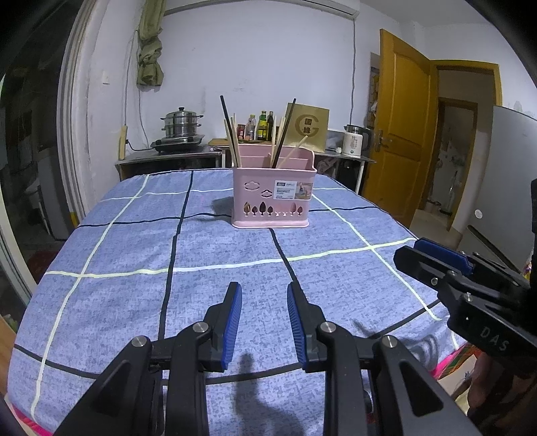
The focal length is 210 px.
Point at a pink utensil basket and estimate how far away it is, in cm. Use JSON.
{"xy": [269, 197], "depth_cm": 35.2}
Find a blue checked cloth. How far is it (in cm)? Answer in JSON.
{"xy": [99, 295], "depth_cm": 19.3}
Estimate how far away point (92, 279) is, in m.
0.212
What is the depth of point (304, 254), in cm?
31.2
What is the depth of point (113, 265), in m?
0.244
